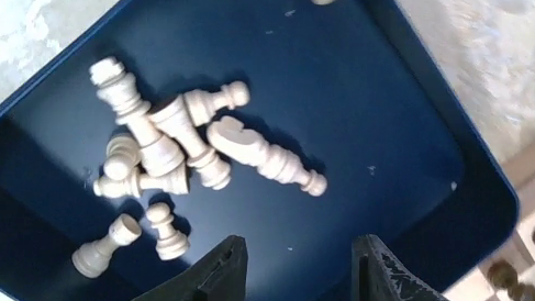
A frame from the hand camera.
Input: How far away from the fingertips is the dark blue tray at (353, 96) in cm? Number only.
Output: 10.9
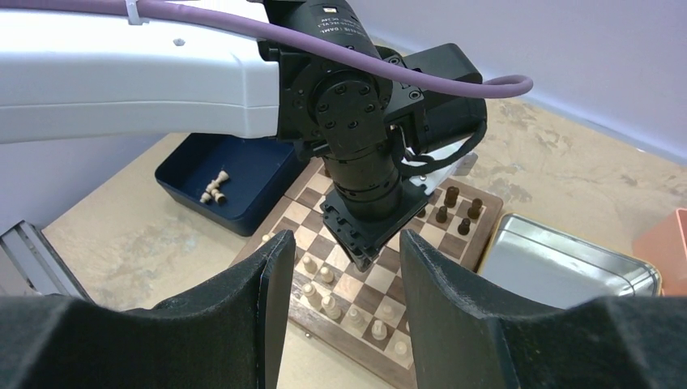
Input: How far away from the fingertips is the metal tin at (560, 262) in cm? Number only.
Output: 42.8
